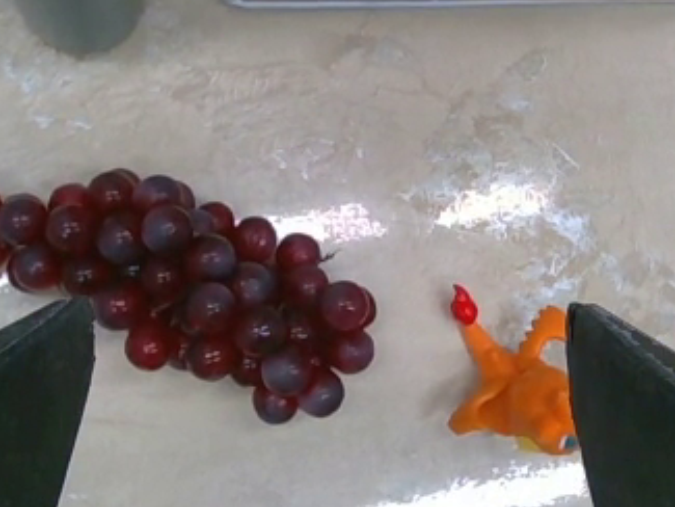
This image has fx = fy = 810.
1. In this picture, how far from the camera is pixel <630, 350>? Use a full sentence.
Pixel <630, 350> sits 115 mm from the camera.
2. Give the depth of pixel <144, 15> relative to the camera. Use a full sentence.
The distance between the lens and pixel <144, 15> is 395 mm.
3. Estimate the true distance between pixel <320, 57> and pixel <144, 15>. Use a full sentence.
A straight line from pixel <320, 57> to pixel <144, 15> would be 90 mm long.
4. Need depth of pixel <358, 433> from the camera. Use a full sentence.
Relative to the camera, pixel <358, 433> sits at a depth of 395 mm.
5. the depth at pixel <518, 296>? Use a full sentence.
Seen from the camera, pixel <518, 296> lies at a depth of 419 mm.
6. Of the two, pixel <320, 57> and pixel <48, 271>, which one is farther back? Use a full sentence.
Between pixel <320, 57> and pixel <48, 271>, the object deeper in the scene is pixel <320, 57>.
